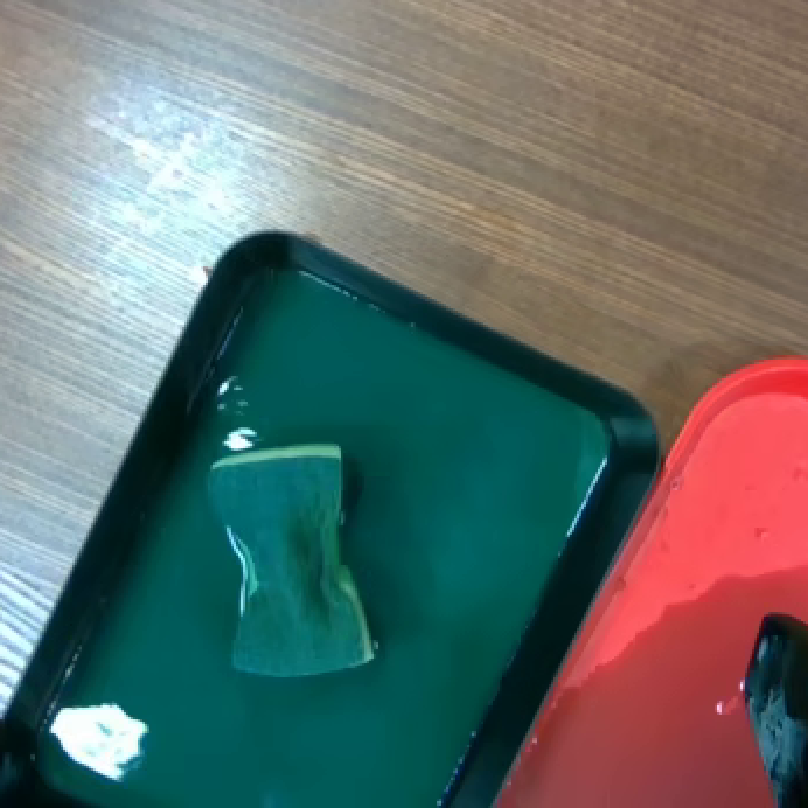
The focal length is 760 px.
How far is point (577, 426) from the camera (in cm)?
32.3
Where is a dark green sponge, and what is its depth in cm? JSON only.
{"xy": [274, 484], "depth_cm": 29.7}
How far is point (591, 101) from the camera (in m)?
0.329
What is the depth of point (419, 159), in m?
0.332
